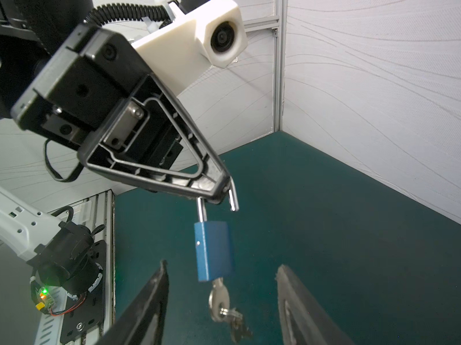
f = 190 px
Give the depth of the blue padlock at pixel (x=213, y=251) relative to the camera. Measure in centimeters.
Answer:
approximately 8.9 centimeters
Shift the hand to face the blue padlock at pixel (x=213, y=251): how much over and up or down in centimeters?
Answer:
0.3 centimeters to the left, then 1.5 centimeters up
